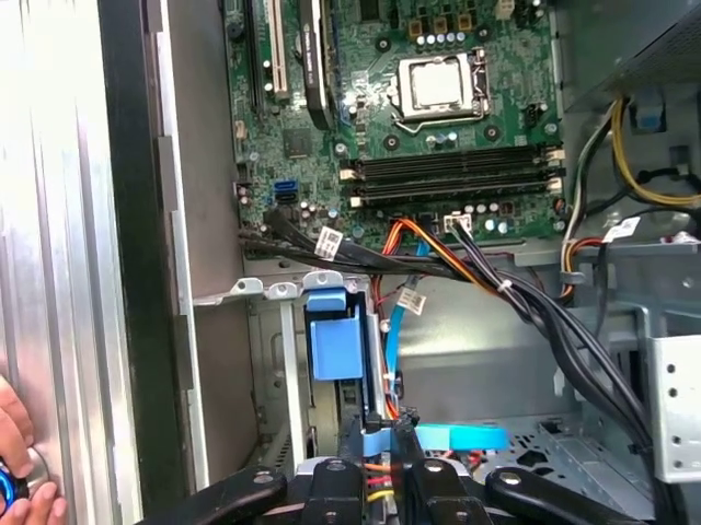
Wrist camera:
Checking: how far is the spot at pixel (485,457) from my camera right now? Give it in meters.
The spot at pixel (485,457) sits about 0.298 meters away.
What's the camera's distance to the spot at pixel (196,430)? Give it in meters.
It's 0.184 meters away.
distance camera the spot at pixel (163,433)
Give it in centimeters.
I'd say 17.8 centimeters.
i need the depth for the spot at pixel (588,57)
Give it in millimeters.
Its depth is about 289 millimeters.
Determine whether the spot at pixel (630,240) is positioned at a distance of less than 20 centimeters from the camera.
No
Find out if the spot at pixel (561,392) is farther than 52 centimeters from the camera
No
